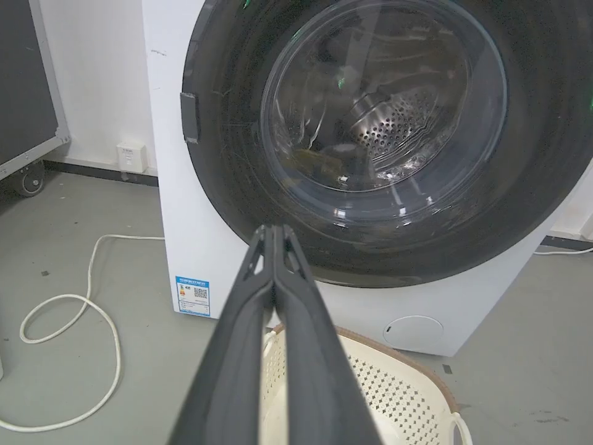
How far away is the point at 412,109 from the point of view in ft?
1.37

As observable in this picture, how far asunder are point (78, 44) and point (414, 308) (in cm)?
118.0

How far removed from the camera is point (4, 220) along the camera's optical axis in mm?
866

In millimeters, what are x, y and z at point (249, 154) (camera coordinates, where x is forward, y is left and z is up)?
(426, 67, 96)

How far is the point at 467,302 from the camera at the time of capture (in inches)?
22.35

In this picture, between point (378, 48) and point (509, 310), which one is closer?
point (378, 48)

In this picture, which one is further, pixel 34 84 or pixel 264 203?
pixel 34 84

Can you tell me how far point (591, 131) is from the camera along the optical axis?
0.34 m

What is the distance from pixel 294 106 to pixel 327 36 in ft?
0.32

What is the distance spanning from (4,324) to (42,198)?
551 millimetres

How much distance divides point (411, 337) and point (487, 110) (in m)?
0.45

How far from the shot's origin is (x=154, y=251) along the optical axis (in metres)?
0.84

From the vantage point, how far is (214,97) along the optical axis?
14.53 inches

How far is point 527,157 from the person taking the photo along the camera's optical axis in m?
0.37

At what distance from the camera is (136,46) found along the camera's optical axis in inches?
33.64

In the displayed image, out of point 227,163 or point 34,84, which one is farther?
point 34,84

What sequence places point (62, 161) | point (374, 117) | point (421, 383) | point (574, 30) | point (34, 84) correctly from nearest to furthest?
point (574, 30) → point (374, 117) → point (421, 383) → point (34, 84) → point (62, 161)

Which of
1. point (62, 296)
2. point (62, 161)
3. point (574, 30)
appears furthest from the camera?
point (62, 161)

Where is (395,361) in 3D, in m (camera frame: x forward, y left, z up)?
(0.514, -0.163, -0.231)

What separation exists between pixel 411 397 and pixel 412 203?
32.5 cm

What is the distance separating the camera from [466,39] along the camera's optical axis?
0.35 meters

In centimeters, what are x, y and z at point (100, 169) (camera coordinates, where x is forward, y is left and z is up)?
(111.3, 75.9, 20.6)

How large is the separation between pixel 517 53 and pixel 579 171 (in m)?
0.16
